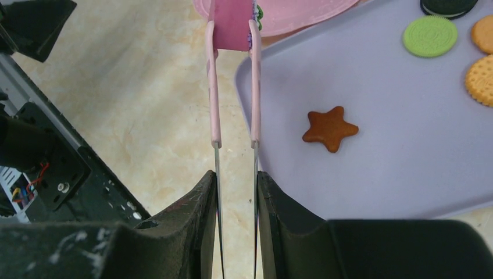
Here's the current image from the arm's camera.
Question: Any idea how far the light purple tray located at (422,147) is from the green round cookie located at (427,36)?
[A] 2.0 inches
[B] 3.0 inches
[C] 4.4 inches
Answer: [C]

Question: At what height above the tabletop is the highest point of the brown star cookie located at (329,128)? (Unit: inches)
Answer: 0.6 inches.

